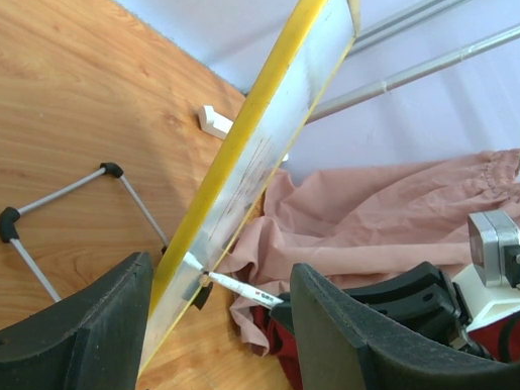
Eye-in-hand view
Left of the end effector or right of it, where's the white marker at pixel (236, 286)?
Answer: right
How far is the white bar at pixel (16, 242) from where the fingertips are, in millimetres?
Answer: 194
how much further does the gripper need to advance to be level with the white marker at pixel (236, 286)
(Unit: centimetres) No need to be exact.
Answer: 9
